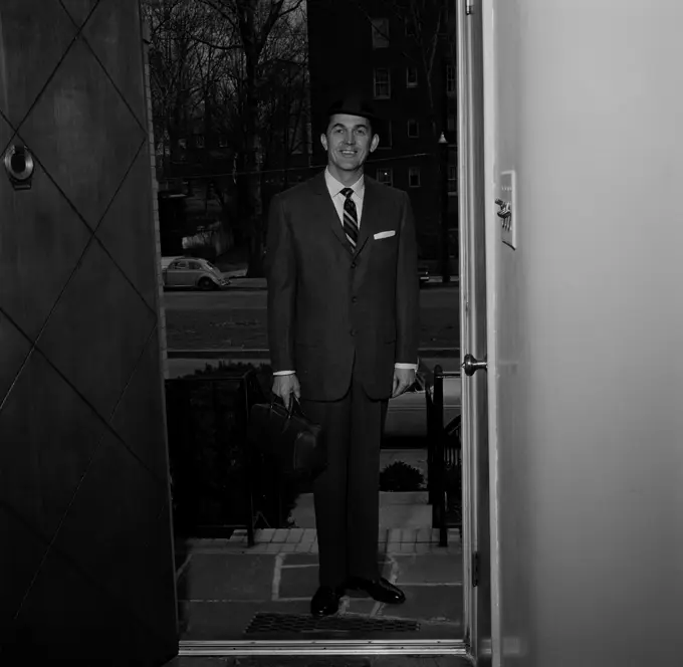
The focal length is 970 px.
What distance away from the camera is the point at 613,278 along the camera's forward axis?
5.88 ft

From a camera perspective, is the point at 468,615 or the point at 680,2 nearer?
the point at 680,2

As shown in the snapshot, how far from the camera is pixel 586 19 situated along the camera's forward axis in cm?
175

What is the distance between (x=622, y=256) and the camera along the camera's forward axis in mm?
1775

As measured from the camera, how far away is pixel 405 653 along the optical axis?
3.74 metres

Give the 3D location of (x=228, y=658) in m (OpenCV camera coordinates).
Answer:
(-0.44, 1.25, 3.72)

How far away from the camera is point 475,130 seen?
127 inches

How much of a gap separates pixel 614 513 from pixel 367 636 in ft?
7.54

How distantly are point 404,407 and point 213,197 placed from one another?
22.3 ft

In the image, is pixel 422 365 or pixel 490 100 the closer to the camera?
pixel 490 100

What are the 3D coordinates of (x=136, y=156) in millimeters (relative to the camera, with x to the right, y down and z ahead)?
(-691, -597, 3252)

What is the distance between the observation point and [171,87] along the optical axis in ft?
39.3

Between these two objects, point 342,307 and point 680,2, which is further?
point 342,307

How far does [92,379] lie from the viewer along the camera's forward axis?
3111mm

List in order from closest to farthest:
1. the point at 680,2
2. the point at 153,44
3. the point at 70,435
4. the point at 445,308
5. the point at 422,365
1. the point at 680,2
2. the point at 70,435
3. the point at 153,44
4. the point at 422,365
5. the point at 445,308

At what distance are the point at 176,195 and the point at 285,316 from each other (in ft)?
43.9

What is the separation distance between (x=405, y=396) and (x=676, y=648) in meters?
11.2

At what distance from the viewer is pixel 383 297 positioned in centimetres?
408

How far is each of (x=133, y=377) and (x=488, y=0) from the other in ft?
5.50

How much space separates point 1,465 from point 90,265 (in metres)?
0.69

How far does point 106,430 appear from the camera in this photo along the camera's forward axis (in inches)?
125

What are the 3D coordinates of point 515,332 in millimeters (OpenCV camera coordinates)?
(407, -1, 2256)

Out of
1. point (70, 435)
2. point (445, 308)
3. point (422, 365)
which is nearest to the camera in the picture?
point (70, 435)
